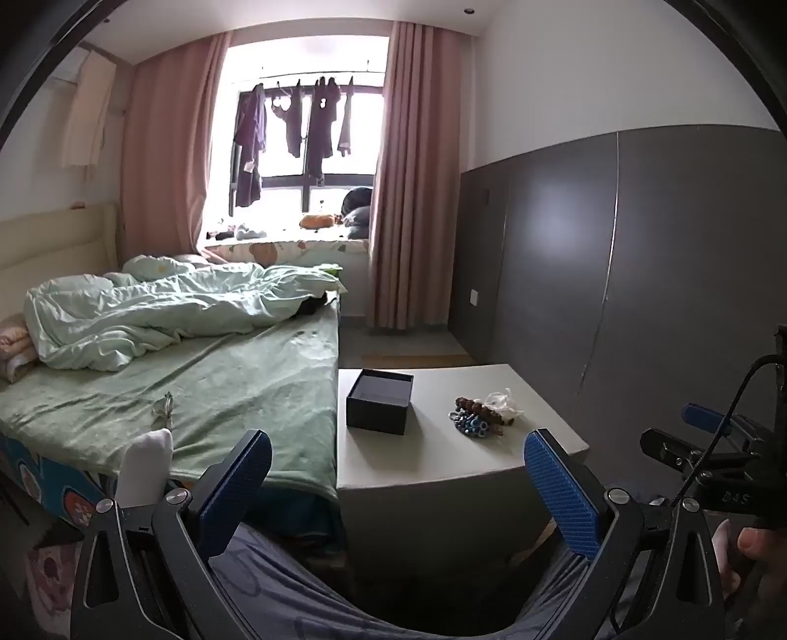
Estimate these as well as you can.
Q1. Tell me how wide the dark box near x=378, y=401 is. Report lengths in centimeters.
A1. About 10.8 centimeters.

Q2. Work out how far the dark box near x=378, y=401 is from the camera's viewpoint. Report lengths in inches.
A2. The camera is 20.1 inches from the dark box near x=378, y=401.

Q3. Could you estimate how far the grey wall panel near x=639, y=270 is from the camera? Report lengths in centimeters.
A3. That's 61.4 centimeters.

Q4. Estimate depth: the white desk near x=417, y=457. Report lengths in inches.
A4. About 17.5 inches.

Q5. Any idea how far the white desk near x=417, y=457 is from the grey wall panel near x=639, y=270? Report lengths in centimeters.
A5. About 75.9 centimeters.

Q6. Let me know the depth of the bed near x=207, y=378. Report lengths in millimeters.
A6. 595 millimeters.

